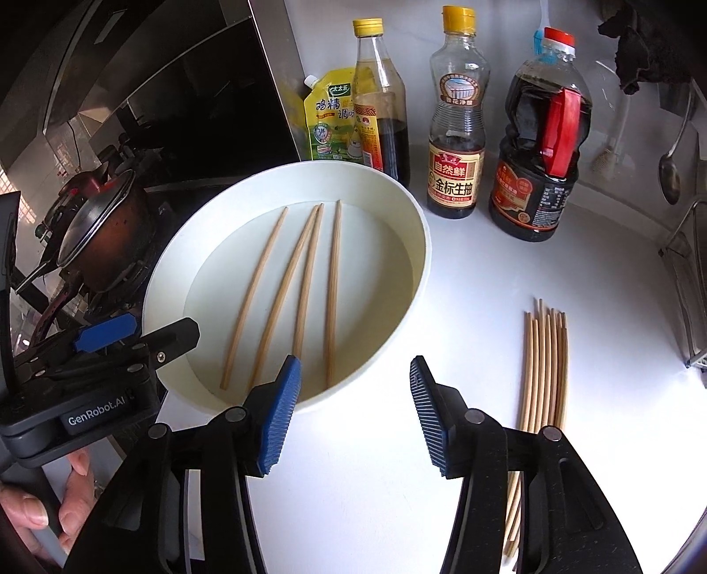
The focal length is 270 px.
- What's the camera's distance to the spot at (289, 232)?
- Around 0.313 m.
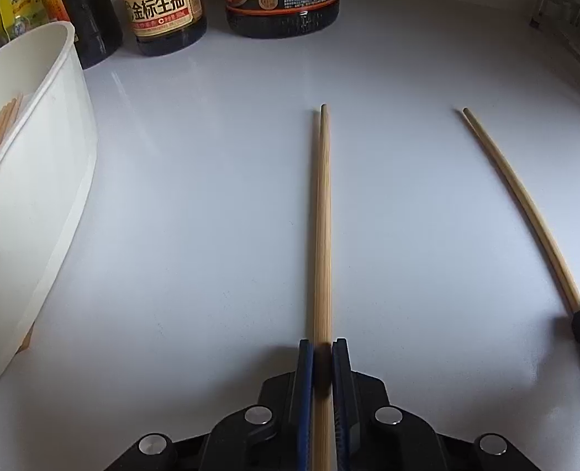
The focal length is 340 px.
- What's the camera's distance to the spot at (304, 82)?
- Around 0.212 m.
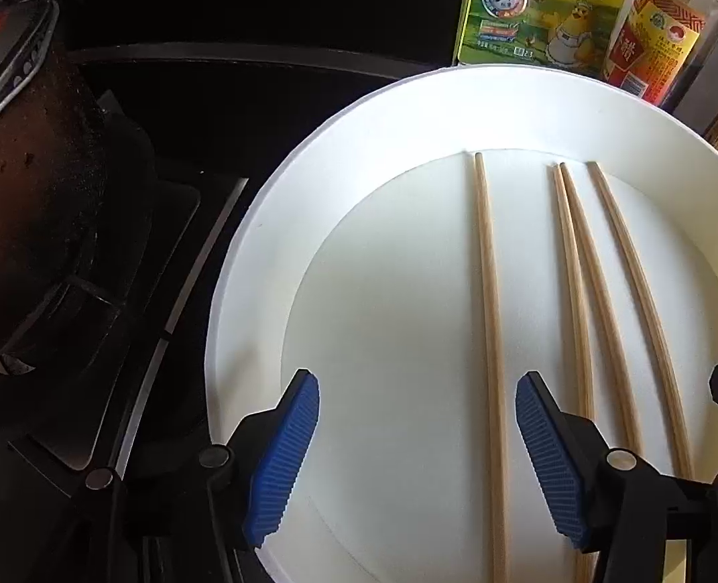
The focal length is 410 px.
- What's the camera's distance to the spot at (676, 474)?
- Around 0.143 m.
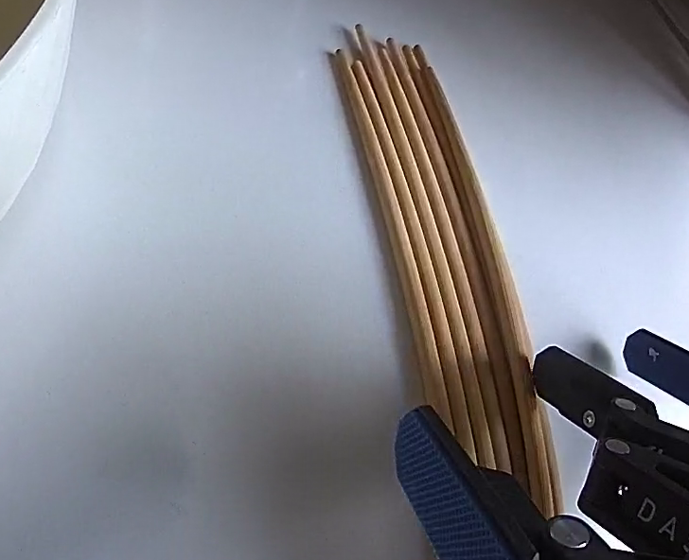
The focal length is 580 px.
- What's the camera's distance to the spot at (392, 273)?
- Around 0.217 m.
